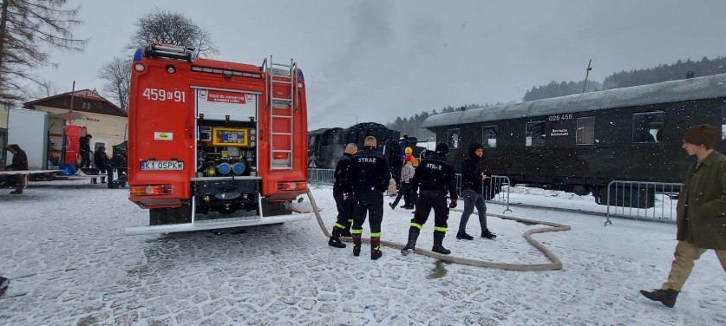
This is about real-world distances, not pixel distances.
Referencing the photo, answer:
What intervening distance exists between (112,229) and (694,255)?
8590 millimetres

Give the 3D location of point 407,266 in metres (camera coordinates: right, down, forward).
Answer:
(0.59, 1.37, 4.34)

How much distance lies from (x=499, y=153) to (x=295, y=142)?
8181 mm

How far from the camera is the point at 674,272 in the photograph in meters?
3.16

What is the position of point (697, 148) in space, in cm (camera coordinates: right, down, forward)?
(313, -13, 308)

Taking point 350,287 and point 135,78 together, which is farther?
point 135,78

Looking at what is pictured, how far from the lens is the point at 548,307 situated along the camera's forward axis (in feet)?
10.7

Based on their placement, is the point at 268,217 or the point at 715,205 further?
the point at 268,217

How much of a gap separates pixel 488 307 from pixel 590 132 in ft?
27.3

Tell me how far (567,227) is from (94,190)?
1662 cm

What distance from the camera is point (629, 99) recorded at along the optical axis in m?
8.71

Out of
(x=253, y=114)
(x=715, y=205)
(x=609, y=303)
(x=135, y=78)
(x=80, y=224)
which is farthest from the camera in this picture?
(x=80, y=224)

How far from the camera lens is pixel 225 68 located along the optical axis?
4.92 m

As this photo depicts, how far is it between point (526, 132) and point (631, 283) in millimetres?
7401

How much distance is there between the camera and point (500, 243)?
18.4 feet

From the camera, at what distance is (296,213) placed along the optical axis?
5295 millimetres

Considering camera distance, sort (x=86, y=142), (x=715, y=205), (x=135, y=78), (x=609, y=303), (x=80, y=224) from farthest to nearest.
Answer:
1. (x=86, y=142)
2. (x=80, y=224)
3. (x=135, y=78)
4. (x=609, y=303)
5. (x=715, y=205)

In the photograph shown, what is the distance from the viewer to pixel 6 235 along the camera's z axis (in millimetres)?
5668

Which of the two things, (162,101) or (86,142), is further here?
(86,142)

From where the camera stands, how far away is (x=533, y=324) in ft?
9.63

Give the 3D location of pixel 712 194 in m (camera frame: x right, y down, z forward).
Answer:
(3.11, 0.28, 2.93)

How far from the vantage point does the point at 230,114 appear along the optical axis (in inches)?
197

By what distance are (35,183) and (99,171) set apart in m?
4.01
